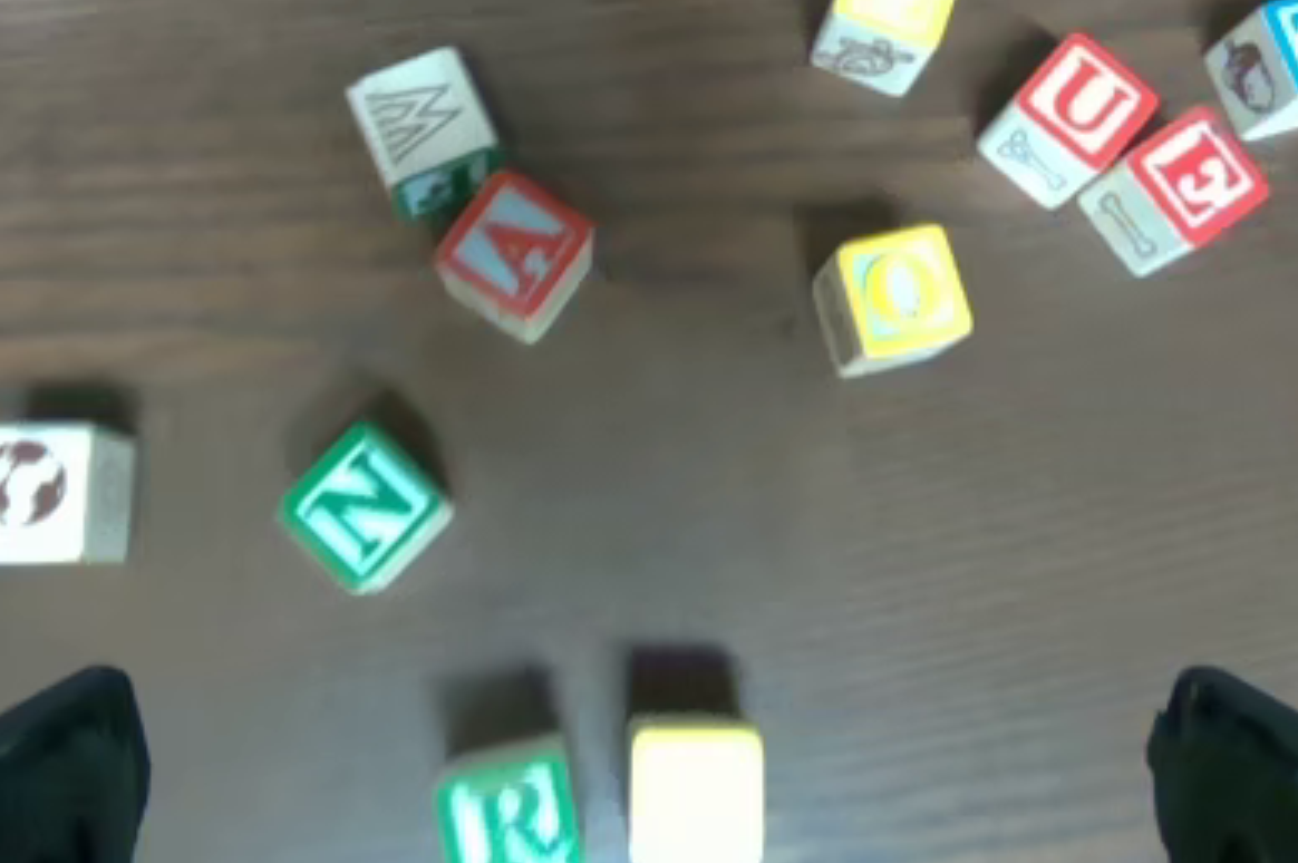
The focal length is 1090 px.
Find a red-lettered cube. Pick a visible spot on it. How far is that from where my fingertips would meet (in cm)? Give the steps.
Where the fingertips would meet: at (631, 733), depth ≈ 9.5 cm
Red-lettered cube: at (516, 249), depth ≈ 27.1 cm
Ahead = object depth − fingertip depth = 27.1 − 9.5 = 17.6 cm
Right of the fingertips ≈ -3.0 cm
Down from the fingertips ≈ -5.9 cm
Total distance = √(ahead² + right² + down²) = √(17.6² + (-3.0)² + (-5.9)²) = 18.8 cm
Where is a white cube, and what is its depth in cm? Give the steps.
Position in the image: (41, 513)
Opposite edges: (41, 423), (41, 563)
Span in pixels = 563 − 423 = 140 px
Real span ≈ 3.3 cm
Distance from the camera = focal length × real span ÷ span in pixels = 1090 × 3.3 ÷ 140 = 25.7 cm
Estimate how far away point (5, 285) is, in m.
0.29
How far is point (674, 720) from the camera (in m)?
0.26
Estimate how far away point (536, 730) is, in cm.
27.6
